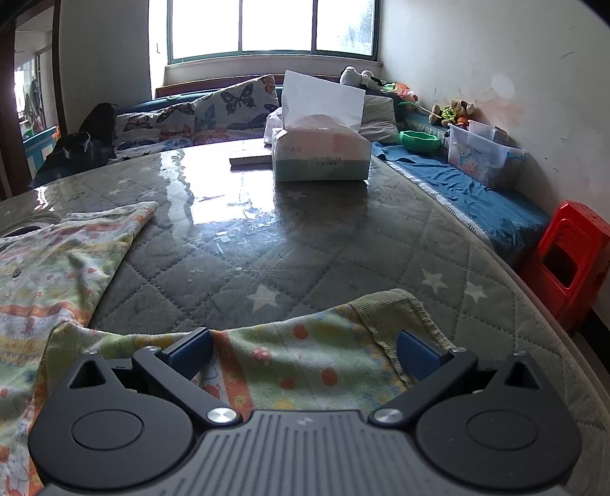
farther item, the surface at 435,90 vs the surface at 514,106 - the surface at 435,90
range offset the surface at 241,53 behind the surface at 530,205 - 39 inches
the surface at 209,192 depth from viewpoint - 13 inches
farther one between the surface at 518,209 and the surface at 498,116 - the surface at 498,116
